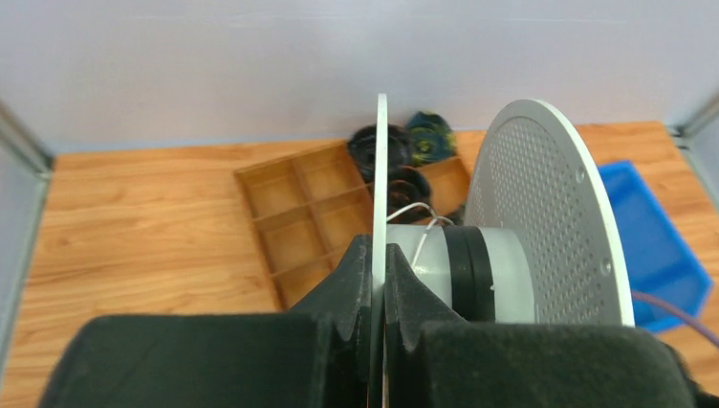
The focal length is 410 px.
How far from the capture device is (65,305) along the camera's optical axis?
54.7 cm

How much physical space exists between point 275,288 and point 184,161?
0.895ft

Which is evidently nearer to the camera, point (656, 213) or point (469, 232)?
point (469, 232)

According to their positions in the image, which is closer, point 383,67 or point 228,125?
point 383,67

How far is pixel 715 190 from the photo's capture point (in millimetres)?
789

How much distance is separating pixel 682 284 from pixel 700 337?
0.121 metres

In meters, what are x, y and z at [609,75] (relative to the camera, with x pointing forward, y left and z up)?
(0.673, -0.426, 0.219)

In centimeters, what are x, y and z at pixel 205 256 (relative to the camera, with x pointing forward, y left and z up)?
(59.5, 21.7, -7.3)

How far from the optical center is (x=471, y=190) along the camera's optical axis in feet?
0.749

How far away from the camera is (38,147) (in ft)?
2.097

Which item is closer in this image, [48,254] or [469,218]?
[469,218]

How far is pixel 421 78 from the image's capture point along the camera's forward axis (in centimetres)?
62.6

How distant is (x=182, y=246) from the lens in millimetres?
599

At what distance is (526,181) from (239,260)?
50.2cm

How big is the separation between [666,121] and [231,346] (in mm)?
1040

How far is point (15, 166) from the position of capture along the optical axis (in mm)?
614

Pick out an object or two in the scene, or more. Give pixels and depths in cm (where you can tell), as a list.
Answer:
- grey-white spool (553, 205): 14.0 cm
- thin white cable (421, 244)

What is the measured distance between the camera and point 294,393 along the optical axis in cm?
3.3
